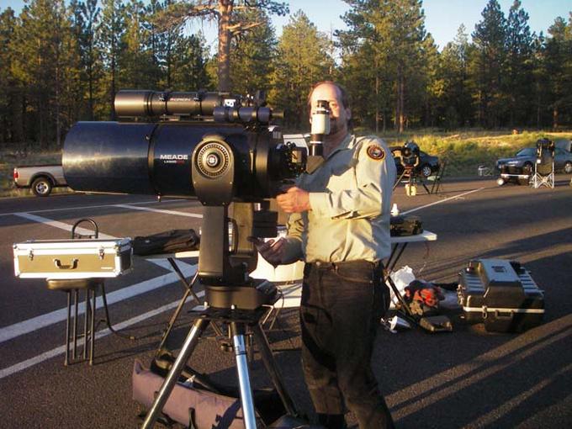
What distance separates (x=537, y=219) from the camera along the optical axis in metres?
11.8

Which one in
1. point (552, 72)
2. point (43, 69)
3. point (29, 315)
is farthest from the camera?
point (552, 72)

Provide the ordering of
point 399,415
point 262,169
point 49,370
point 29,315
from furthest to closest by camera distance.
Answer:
point 29,315 → point 49,370 → point 399,415 → point 262,169

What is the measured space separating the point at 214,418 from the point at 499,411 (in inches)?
72.3

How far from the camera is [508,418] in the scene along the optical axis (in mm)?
3338

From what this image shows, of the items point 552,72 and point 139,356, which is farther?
point 552,72

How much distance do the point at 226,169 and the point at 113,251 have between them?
2.16m

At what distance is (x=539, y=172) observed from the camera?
20344 millimetres

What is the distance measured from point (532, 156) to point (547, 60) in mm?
52973

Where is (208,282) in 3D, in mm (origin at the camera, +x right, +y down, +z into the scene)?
(-306, 267, 2125)

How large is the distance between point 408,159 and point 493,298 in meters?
9.82

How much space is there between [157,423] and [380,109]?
61.4 m

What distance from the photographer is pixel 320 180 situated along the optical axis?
248cm

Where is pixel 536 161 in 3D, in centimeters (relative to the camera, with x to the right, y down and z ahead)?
(953, -203, 2055)

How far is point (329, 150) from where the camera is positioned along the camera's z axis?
2551mm

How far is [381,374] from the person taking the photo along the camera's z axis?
3967mm

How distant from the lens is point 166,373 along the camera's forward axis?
3367 mm

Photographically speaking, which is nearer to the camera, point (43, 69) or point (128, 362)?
point (128, 362)

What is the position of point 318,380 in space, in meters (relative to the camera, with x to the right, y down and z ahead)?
(0.16, 0.80, 2.60)

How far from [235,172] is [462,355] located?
3.12m

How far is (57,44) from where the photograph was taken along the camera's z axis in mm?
45969

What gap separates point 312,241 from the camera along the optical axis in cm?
250

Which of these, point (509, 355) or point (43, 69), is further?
point (43, 69)
